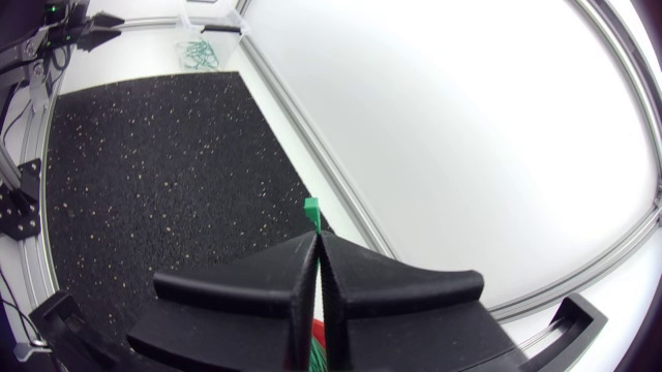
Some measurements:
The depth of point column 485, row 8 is 28.7 centimetres.
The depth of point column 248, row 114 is 59.7 centimetres.
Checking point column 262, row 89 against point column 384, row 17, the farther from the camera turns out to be point column 262, row 89.
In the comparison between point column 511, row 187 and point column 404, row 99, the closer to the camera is point column 511, row 187.
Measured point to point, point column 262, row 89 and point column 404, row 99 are 44.9 centimetres apart.
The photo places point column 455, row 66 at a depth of 37.9 centimetres.
